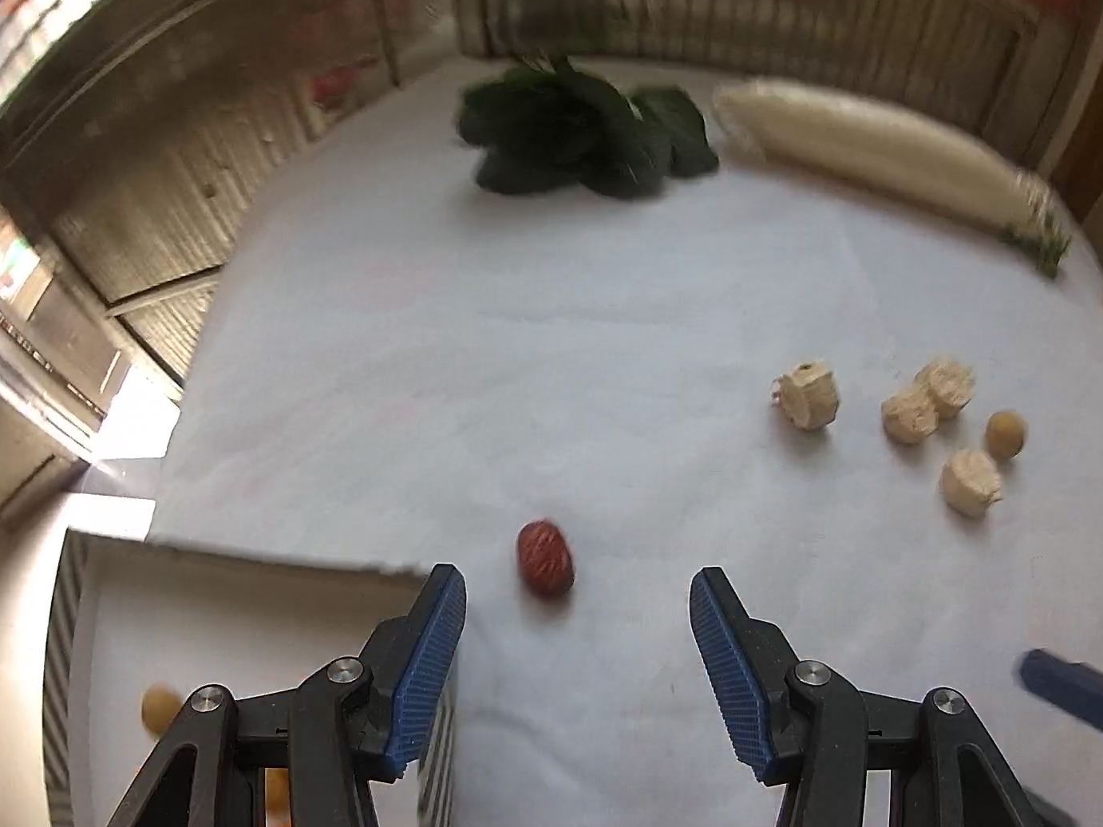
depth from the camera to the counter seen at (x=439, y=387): 21.3 cm
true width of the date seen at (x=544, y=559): 1.9 cm
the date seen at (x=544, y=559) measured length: 2.8 cm
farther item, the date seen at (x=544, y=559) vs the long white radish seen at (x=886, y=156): the long white radish
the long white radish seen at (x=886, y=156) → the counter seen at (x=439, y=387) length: 33.6 cm
